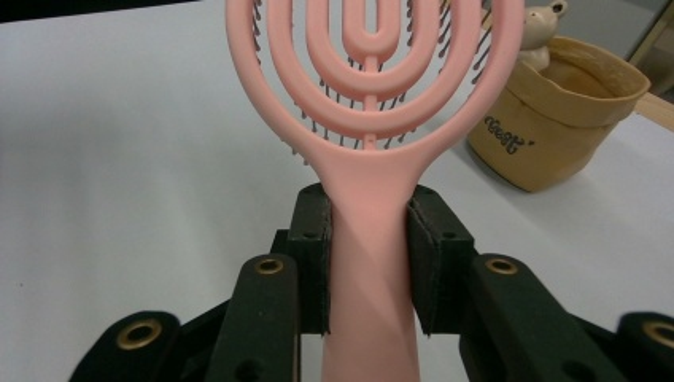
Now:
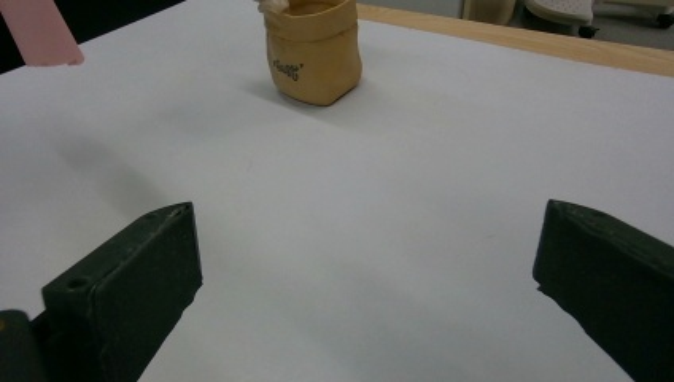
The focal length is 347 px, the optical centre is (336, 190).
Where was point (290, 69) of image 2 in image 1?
[510, 138]
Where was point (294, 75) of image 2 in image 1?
[512, 147]
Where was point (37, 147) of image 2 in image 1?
[192, 109]
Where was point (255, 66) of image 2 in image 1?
hidden
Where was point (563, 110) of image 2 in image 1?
out of view
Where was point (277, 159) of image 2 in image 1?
hidden
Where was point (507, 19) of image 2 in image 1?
[665, 91]
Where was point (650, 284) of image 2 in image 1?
on the gripper
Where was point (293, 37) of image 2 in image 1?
[543, 110]
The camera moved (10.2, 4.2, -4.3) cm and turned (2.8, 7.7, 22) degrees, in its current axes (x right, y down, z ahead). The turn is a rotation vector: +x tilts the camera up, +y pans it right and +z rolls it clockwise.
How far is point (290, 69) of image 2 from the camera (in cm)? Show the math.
Match in image 1: (510, 138)
Lens distortion: small
With the camera's turn undone = (510, 138) rotated by (-2.8, -7.7, -22) degrees = (428, 108)
Parallax in x = 428 - 290 = 138 px
Pixels from centre = 428 - 336 = 92 px
Depth = (focal length * move right - pixels from centre * move ahead) / parallax = (347 * 10.2 - 92 * (-4.3)) / 138 = (3539.4 - (-395.6)) / 138 = 3935 / 138 = 28.5 cm
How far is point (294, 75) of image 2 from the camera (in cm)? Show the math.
Match in image 1: (512, 147)
Lens distortion: small
With the camera's turn undone = (512, 147) rotated by (-2.8, -7.7, -22) degrees = (433, 115)
Parallax in x = 433 - 294 = 139 px
Pixels from centre = 433 - 336 = 97 px
Depth = (focal length * move right - pixels from centre * move ahead) / parallax = (347 * 10.2 - 97 * (-4.3)) / 139 = (3539.4 - (-417.1)) / 139 = 3956.5 / 139 = 28.5 cm
